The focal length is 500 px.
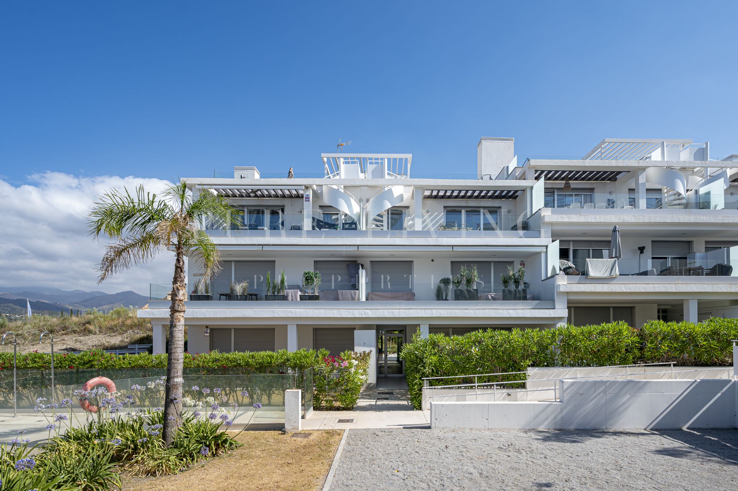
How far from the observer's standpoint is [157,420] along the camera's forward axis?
10031 millimetres

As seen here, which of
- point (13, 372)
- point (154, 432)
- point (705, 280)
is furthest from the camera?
point (705, 280)

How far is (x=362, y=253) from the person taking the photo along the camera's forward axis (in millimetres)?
22453

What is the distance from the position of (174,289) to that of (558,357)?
38.6ft

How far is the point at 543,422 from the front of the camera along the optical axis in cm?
1190

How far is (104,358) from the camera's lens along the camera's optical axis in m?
16.6

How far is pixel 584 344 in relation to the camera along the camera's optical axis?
51.9 feet

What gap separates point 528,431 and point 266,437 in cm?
598

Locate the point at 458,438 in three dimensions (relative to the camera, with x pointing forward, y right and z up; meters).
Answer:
(10.87, 1.94, -4.16)

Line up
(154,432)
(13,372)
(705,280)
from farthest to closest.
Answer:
(705,280) > (13,372) > (154,432)

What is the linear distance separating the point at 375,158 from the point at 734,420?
17560 millimetres

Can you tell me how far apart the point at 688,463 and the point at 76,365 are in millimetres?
17188

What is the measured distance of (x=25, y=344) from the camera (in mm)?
27891

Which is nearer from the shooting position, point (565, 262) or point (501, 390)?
point (501, 390)

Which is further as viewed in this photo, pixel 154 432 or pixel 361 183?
pixel 361 183

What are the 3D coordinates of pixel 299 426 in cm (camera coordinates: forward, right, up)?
(1182, -164, -426)

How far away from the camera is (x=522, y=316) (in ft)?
66.7

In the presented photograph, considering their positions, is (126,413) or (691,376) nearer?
(126,413)

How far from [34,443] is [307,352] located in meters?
7.43

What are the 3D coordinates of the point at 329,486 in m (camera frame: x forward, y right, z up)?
(7.76, -0.61, -3.71)

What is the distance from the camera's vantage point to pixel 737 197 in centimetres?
2155

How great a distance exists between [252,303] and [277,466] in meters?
12.1

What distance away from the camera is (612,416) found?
12.0 metres
